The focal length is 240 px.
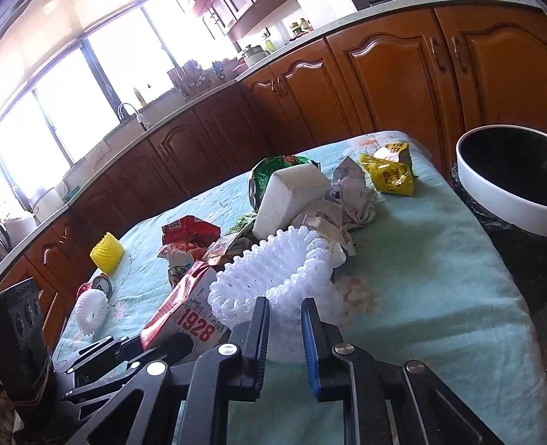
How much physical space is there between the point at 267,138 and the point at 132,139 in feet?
3.64

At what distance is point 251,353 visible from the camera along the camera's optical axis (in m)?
0.07

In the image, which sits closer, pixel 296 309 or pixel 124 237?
pixel 296 309

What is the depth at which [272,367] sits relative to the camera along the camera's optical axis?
143 millimetres

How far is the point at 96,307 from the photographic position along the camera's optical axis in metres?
0.33

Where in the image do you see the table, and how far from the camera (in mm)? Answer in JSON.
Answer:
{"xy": [424, 287], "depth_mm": 136}

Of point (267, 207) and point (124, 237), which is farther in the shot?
point (124, 237)

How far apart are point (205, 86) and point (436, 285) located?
6.468ft

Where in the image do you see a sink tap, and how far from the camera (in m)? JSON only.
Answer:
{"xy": [138, 115], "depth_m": 1.512}

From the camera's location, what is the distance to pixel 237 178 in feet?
1.68

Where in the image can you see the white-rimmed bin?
(508,210)

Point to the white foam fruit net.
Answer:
(278,283)

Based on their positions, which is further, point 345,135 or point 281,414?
point 345,135

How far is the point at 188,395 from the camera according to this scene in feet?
0.16

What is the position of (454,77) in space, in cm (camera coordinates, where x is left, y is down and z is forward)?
(-49.8, -42.9, 42.6)

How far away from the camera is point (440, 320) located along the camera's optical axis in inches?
4.31

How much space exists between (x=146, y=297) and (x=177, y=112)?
1375mm

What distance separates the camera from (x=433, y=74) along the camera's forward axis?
48.0cm

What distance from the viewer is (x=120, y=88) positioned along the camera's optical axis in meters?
1.52

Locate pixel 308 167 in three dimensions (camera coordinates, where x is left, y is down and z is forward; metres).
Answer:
(-0.031, -0.049, 0.202)

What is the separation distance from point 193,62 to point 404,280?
204.2cm
